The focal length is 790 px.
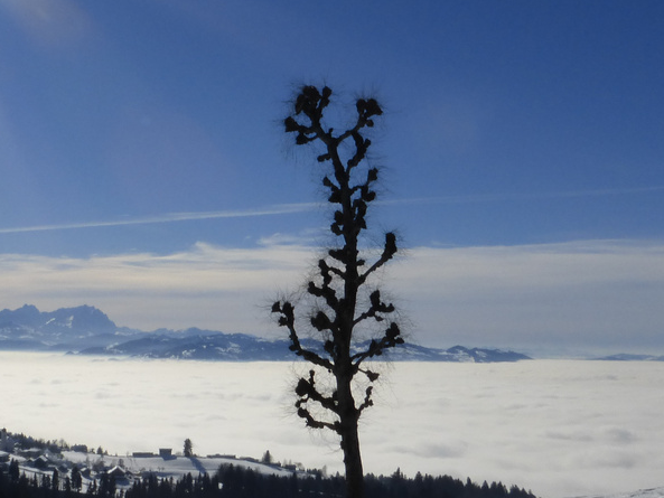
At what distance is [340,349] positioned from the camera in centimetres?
1888

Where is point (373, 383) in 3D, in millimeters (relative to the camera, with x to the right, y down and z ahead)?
(865, 3208, 19299)

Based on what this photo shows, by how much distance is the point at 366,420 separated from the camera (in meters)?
21.0

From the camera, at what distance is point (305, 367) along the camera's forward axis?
21.1m

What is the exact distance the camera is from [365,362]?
1940 centimetres

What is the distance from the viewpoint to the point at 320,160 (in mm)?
19371

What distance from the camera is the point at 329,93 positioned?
19351 mm

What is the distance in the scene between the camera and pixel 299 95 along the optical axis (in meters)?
19.3

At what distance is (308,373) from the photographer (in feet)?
65.0

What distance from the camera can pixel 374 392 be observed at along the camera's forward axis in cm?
1926
